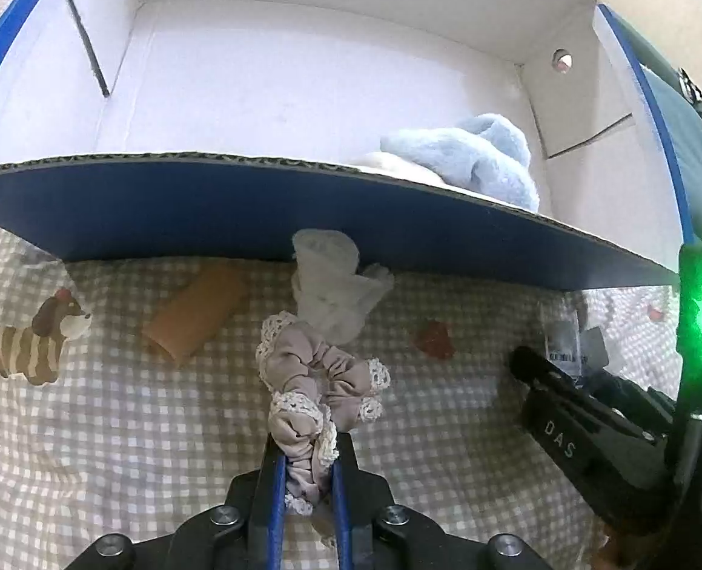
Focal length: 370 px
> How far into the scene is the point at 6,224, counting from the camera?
Close to 89 millimetres.
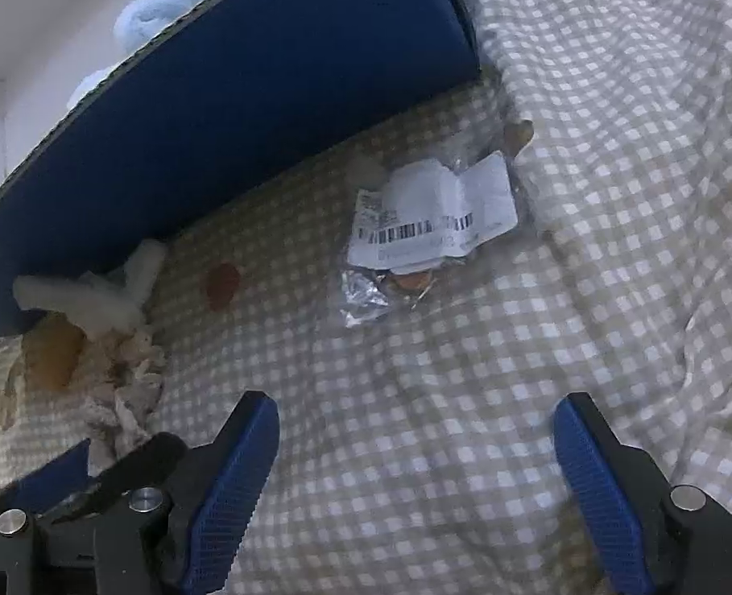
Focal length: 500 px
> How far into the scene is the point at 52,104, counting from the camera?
Close to 272 millimetres.
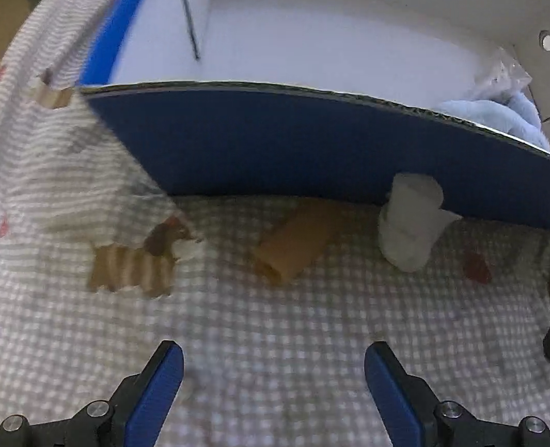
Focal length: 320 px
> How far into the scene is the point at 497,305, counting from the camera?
Close to 159 millimetres.
